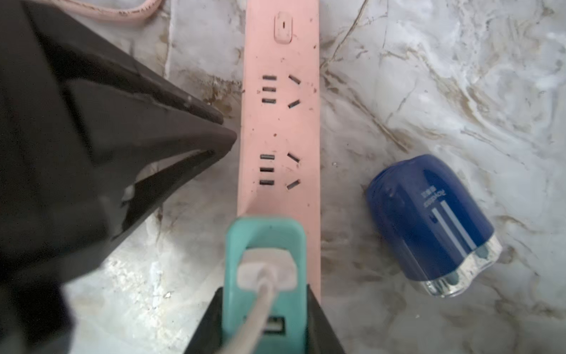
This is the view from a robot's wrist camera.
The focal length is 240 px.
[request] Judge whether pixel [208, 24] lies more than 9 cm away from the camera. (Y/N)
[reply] Y
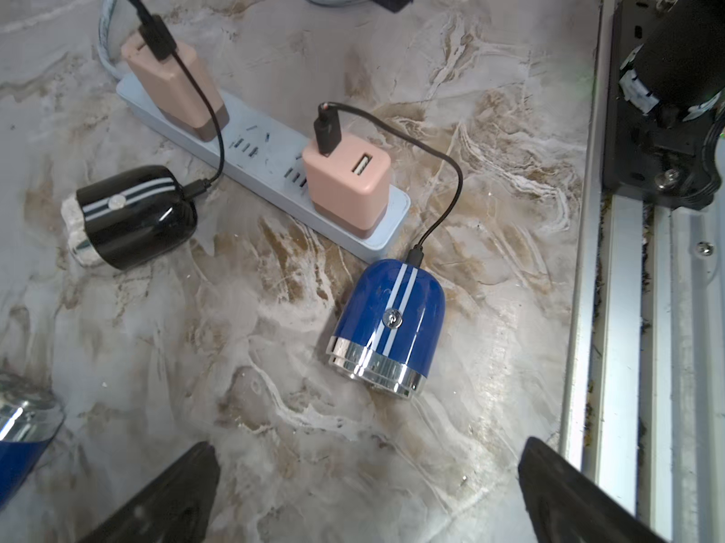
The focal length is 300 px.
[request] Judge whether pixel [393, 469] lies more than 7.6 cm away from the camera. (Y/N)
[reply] Y
